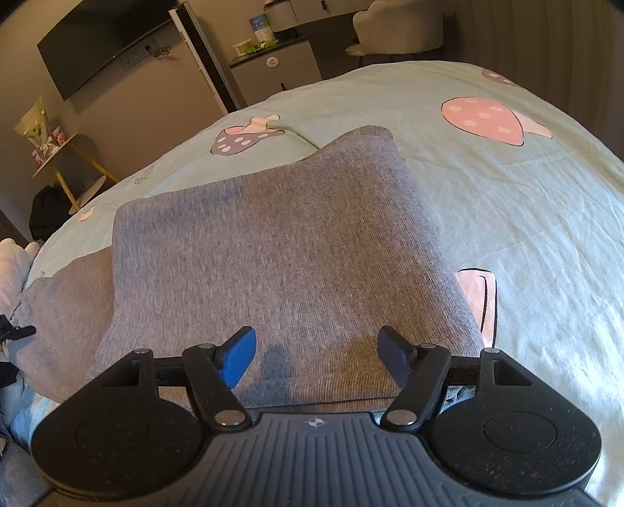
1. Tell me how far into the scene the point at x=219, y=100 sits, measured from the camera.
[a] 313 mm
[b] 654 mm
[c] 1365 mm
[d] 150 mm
c
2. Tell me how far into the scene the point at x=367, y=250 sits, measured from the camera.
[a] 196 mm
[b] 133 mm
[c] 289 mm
a
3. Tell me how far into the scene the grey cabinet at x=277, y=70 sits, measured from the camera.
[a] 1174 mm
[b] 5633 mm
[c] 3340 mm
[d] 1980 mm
a
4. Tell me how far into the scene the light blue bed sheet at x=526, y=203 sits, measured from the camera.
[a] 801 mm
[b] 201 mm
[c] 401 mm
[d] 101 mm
b
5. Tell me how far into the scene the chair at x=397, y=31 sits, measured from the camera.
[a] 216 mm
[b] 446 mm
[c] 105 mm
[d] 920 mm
d
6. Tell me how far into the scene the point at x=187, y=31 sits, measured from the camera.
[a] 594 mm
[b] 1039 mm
b
